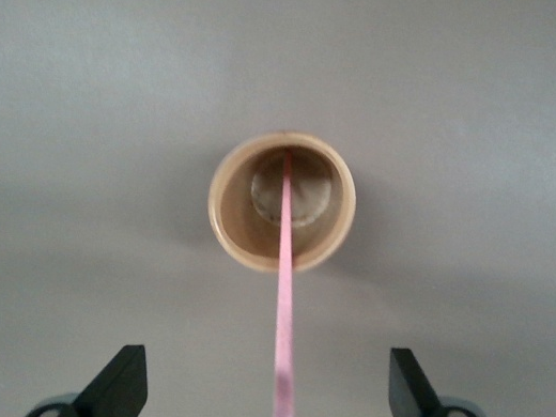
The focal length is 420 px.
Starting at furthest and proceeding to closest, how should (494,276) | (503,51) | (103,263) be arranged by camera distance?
(103,263), (494,276), (503,51)

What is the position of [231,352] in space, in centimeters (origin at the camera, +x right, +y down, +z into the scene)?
(-4.2, 13.0, 37.7)

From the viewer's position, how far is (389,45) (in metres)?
0.336

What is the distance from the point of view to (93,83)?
1.172 feet

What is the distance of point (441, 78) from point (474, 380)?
0.268m

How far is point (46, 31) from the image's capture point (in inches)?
13.96

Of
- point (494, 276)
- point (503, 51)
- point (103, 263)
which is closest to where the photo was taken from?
point (503, 51)

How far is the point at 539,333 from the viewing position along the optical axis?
1.164ft

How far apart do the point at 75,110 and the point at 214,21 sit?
0.141 m

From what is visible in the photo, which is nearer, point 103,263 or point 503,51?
point 503,51

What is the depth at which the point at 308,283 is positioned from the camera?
365mm

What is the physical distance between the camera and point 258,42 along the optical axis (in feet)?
1.126

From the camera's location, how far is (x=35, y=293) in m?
0.383

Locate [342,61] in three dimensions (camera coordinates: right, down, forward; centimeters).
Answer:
(5.4, -12.2, 34.0)

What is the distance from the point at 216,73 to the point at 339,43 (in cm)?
10.5

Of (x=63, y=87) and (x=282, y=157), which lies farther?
(x=63, y=87)

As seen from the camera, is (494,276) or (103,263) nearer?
(494,276)

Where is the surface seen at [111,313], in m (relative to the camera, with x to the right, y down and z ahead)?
(-0.150, 0.095, 0.381)

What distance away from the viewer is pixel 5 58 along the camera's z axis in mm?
360

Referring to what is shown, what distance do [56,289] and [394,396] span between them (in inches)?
13.41

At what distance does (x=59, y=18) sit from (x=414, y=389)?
387 mm

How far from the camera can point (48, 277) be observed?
0.381 m

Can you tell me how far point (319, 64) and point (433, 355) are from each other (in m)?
0.274
